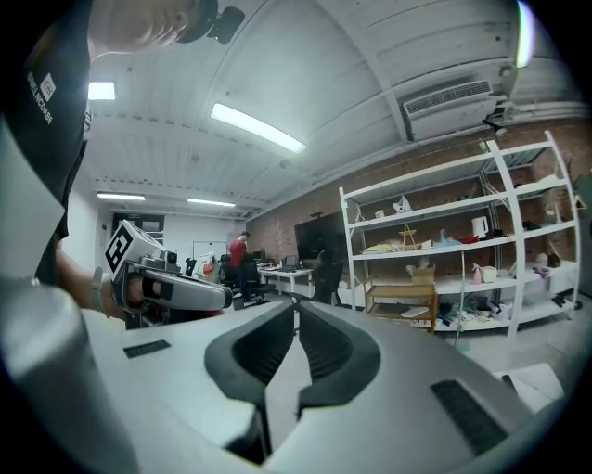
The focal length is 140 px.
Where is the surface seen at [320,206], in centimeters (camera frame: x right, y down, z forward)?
(54.5, -68.0, 304.2)

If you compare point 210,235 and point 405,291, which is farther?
point 210,235

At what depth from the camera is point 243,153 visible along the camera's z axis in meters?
2.220

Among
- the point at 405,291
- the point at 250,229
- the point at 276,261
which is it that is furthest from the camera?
the point at 250,229

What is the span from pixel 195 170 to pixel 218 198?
4.245 feet

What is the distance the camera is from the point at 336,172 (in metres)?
2.597

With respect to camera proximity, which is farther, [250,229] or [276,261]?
[250,229]

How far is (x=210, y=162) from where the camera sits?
2305 mm

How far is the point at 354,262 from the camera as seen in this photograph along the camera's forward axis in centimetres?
234.5

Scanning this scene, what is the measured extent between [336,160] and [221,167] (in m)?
2.378

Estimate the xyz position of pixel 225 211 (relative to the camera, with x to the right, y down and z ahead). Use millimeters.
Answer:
(-2815, -1000, 5167)

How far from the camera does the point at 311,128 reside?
1.820 meters

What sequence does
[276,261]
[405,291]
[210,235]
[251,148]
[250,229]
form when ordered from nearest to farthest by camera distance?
[405,291] < [251,148] < [276,261] < [210,235] < [250,229]

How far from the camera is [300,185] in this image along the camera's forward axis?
11.519 ft

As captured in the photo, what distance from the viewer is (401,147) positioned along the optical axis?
165.5cm

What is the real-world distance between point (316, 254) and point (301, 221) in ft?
3.838

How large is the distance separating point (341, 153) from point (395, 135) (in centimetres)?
104.0

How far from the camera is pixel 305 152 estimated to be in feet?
7.771

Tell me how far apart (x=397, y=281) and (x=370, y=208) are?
125.4 centimetres

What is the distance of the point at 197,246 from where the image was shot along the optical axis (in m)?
4.444

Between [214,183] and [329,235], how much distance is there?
3002mm

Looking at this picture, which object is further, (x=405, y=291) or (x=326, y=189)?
(x=326, y=189)

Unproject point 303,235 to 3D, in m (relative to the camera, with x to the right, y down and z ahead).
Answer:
(0.157, -0.037, 2.780)
